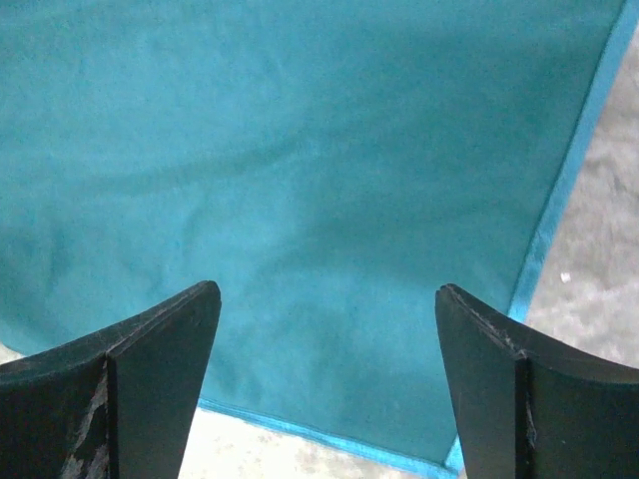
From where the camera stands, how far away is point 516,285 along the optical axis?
0.199 m

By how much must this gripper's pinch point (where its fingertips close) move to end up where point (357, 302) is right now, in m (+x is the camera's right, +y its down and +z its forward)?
(0.016, 0.013, 0.063)

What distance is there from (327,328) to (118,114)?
145 millimetres

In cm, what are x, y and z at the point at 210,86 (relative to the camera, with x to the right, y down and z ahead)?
(-5.0, -7.1, 20.2)

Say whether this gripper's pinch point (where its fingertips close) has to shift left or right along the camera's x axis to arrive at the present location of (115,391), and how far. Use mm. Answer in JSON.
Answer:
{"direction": "left", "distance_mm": 42}

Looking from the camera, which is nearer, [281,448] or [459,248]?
[459,248]

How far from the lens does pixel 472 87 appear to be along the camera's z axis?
0.185m

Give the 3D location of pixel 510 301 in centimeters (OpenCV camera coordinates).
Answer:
(9.1, 3.0, 20.1)

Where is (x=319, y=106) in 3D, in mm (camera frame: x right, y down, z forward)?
(0, -60, 197)

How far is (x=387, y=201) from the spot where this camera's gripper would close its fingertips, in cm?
6.9

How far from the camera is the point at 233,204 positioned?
212mm

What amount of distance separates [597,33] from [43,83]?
0.253m

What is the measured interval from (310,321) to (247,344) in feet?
0.118

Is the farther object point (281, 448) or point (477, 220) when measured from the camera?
point (281, 448)

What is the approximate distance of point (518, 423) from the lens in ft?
0.255

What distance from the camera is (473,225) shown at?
0.196 m

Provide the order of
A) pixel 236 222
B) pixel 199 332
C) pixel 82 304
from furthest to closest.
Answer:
pixel 82 304, pixel 236 222, pixel 199 332

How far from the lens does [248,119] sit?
0.203 m

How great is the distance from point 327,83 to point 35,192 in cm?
15.8

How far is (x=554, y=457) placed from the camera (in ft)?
0.215

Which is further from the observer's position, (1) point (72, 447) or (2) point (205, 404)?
(2) point (205, 404)

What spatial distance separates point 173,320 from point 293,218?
4.11 inches

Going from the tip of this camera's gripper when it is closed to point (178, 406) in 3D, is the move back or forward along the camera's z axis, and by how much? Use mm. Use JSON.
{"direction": "back", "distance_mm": 35}

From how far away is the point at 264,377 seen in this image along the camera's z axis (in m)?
0.228

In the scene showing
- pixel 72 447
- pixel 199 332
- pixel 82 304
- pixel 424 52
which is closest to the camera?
pixel 72 447

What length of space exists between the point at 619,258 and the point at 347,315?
0.129m

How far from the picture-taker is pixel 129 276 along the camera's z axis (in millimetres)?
228
